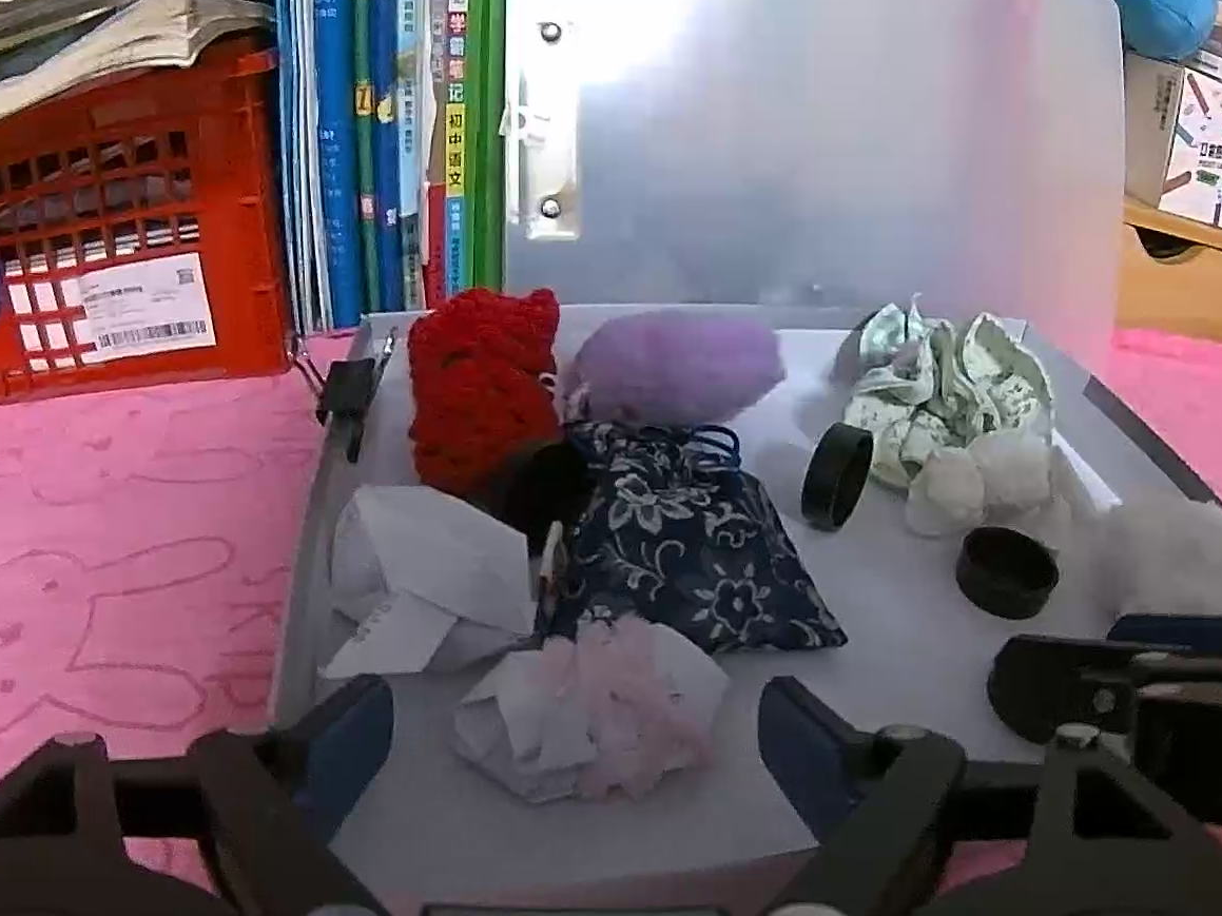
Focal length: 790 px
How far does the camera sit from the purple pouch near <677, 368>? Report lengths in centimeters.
Approximately 24.1 centimeters.
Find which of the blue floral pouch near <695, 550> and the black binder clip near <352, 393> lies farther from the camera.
The black binder clip, it's more distant.
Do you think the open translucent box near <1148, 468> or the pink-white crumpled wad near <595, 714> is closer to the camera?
That's the pink-white crumpled wad.
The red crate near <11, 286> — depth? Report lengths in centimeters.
Approximately 28.2 centimeters.
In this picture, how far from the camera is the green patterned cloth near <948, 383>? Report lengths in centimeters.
25.6 centimeters from the camera.
